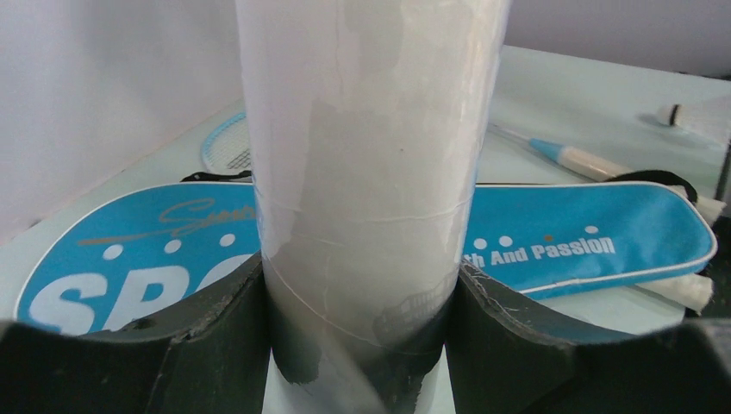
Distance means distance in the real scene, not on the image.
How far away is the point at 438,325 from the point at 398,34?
0.257 ft

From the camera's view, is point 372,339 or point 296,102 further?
point 372,339

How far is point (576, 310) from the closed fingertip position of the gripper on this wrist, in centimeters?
27.3

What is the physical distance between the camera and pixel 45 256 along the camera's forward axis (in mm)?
432

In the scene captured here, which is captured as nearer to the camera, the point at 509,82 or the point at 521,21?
the point at 509,82

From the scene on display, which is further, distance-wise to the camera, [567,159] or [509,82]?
[509,82]

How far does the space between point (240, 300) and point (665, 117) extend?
59.9 centimetres

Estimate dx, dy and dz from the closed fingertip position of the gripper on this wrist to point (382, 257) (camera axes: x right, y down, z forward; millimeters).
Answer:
(6, -6, -64)

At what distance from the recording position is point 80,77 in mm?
513

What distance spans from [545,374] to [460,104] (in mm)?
53

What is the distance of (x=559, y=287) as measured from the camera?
1.047ft

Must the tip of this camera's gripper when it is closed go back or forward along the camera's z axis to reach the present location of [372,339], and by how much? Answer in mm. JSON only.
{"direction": "back", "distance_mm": 53}

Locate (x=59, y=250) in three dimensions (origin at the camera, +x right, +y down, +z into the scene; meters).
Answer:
(-0.368, 0.051, 0.438)

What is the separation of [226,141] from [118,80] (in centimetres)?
17.3

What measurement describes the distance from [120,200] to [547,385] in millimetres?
562

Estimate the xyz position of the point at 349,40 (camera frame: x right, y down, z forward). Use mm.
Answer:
(-3, -30, 66)

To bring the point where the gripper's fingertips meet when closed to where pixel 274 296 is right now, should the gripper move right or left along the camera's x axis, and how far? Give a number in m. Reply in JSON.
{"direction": "left", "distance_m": 0.024}

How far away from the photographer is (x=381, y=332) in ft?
0.315

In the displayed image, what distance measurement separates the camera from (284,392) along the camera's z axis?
12.2 cm

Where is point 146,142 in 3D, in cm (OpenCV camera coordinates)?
(-36.8, -10.9, 61.2)

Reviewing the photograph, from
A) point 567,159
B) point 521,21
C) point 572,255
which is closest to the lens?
point 572,255

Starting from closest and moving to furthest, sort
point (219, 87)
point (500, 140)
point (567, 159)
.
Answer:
point (567, 159)
point (500, 140)
point (219, 87)

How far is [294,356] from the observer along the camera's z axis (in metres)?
0.108

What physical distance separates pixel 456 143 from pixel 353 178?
2.4cm

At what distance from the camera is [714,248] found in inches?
12.13

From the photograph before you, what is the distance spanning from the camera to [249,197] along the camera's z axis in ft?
1.540

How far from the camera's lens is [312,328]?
9.8 cm
